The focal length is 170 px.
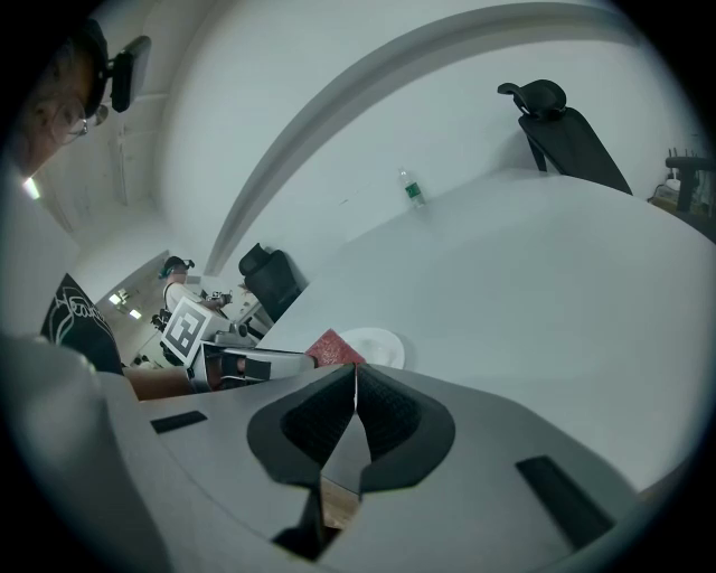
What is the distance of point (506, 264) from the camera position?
0.189 meters

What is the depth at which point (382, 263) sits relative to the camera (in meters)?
0.447

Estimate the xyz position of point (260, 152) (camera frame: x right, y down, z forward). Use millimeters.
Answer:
(-561, -759, 743)

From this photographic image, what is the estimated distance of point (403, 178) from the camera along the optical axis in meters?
0.742

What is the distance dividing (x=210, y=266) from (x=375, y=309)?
2.462 m

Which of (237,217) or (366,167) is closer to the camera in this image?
(366,167)

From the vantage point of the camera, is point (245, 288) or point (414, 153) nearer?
point (414, 153)

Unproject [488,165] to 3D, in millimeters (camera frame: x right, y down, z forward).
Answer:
(614, -567, 581)

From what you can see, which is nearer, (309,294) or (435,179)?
(309,294)

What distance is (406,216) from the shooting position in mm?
753

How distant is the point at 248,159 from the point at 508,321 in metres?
1.310

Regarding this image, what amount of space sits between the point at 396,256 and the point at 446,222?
181mm

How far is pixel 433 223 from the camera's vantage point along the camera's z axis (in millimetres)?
476

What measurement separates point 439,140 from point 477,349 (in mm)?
908

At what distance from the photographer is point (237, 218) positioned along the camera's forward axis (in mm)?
1238

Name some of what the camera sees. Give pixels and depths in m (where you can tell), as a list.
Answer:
- office chair [562,132]
- meat [331,350]: 0.189 m
- plate [379,344]: 0.206 m

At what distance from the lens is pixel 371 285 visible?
1.218 feet

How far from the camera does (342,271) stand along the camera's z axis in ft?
1.974
